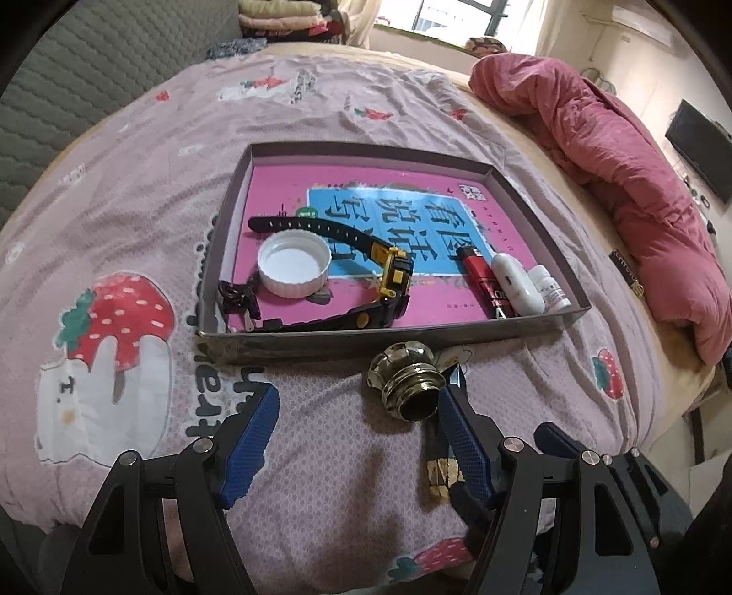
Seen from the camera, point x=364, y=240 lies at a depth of 19 cm.
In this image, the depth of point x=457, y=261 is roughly 23 cm.
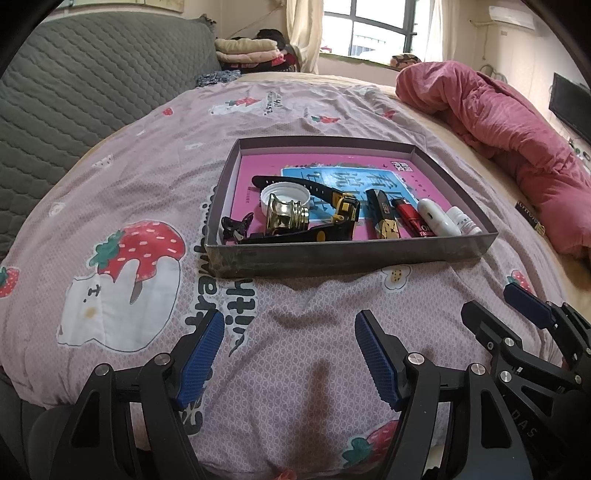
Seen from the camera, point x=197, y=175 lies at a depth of 28 cm.
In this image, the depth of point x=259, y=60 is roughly 130 cm.
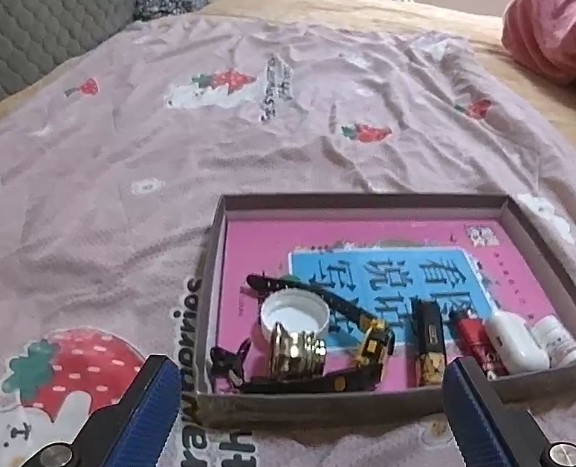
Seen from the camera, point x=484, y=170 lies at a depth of 54 cm.
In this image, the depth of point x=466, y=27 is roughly 138 cm.
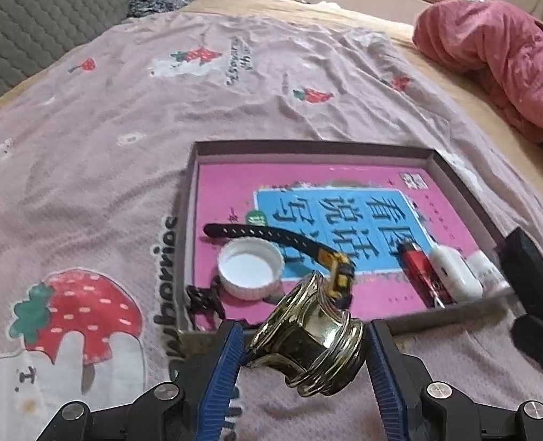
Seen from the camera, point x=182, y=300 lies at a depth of 22 cm.
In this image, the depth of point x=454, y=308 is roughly 22 cm.
